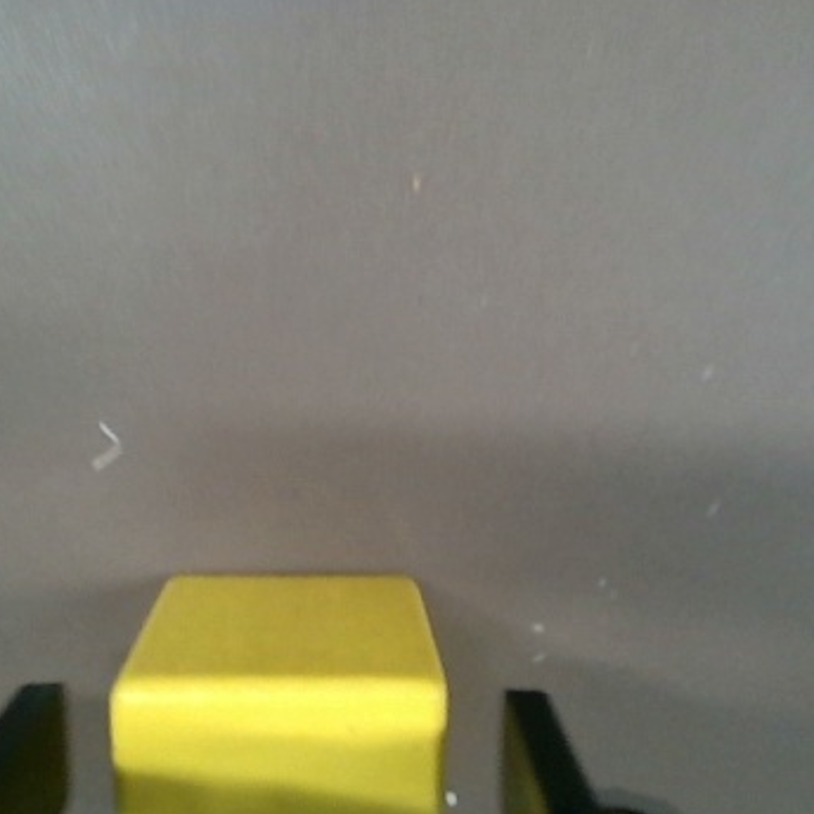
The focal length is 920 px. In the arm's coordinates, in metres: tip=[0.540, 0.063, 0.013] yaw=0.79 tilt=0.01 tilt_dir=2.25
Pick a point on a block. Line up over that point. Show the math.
Block: at (280, 699)
Where the gripper would land: (291, 727)
Error right in the image ≈ 0.000 m
Error up in the image ≈ 0.017 m
Image right, in the arm's axes = (cos(yaw), sin(yaw)) = (cos(0.79), sin(0.79)) = (0.704, 0.710)
Image up, in the arm's axes = (-sin(yaw), cos(yaw)) = (-0.710, 0.704)
Move = error right × image right + error up × image up = 0.000 × (0.704, 0.710) + 0.017 × (-0.710, 0.704) = (-0.012, 0.012) m
Goal = tip + move = (0.540, 0.063) + (-0.012, 0.012) = (0.528, 0.075) m
Distance to move = √((-0.012)² + 0.012²) = 0.017 m
Already lined up (within 0.02 m)? 0.017 < 0.02, so yes
